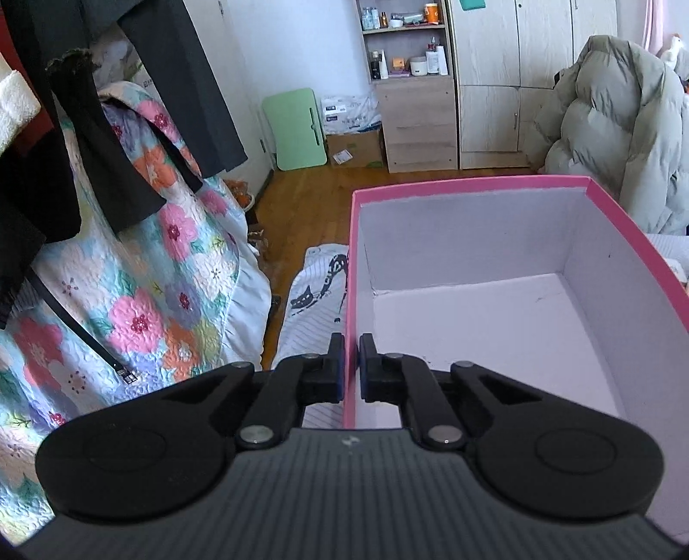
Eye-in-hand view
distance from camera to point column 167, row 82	61.2 cm
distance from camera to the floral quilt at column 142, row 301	60.5 cm
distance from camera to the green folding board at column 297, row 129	213.5 cm
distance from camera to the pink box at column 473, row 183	21.5 cm
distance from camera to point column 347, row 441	5.8 cm
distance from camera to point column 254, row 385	8.7 cm
